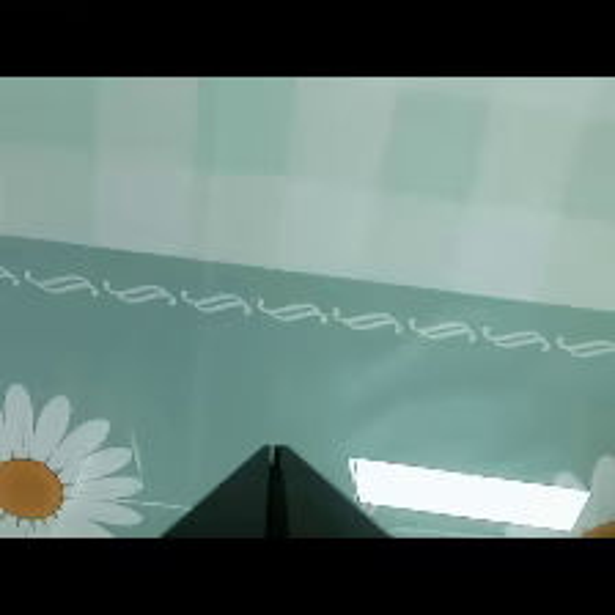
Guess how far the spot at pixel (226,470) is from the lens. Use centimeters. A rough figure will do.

35 centimeters

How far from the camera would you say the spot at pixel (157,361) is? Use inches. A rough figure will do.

13 inches

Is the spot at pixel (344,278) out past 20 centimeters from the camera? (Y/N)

Y

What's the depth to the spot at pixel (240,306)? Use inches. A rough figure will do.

12 inches

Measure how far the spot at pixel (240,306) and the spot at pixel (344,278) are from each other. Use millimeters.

53 millimeters

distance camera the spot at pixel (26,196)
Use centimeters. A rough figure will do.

29 centimeters

